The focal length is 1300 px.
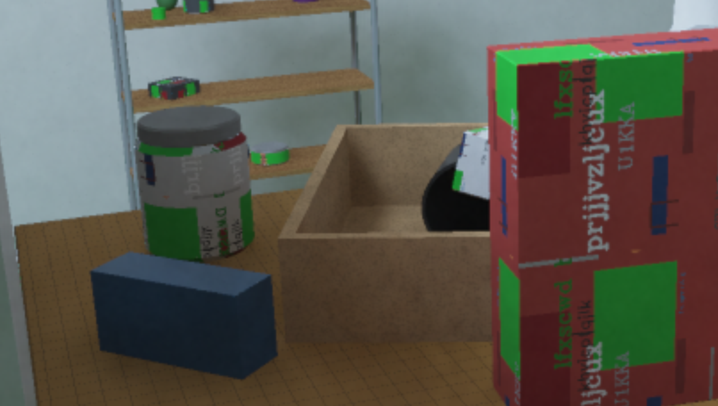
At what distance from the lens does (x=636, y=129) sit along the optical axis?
0.70 metres

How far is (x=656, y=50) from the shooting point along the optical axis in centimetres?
70.1

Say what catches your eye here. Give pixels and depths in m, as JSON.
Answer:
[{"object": "box", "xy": [642, 218], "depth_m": 0.721}, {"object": "block", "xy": [186, 314], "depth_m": 0.838}]

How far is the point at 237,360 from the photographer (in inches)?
32.59

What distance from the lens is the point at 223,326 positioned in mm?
825
